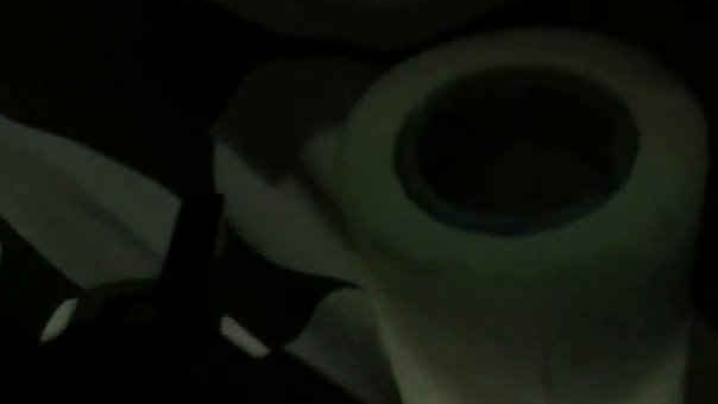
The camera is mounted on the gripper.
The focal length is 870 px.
Input: I need to know if the spot at (x=215, y=132) is closer than 40 centimetres to the camera.
Output: Yes
Input: what depth is the spot at (x=42, y=115) at
In cm, please.
Output: 19.4 centimetres
Input: How far does the lint roller at (x=534, y=257) lie from the point of view of this shot (cm)?
Output: 12.3 centimetres
Input: I need to know if the spot at (x=367, y=225) is closer than 33 centimetres to the camera.
Output: Yes
Input: What is the distance between the camera and the spot at (x=310, y=234) (cm)?
Output: 20.2 centimetres
Input: Estimate the distance that separates the lint roller at (x=534, y=257) and the spot at (x=514, y=266). In cm, please.
Output: 0.3 centimetres
